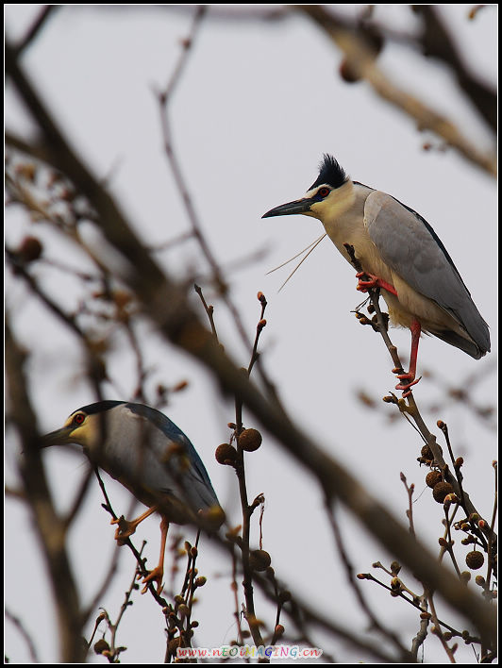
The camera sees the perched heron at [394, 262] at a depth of 1745 mm.
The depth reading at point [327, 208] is 1843 mm.
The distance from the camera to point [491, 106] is 872 mm.
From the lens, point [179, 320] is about 848 mm away.
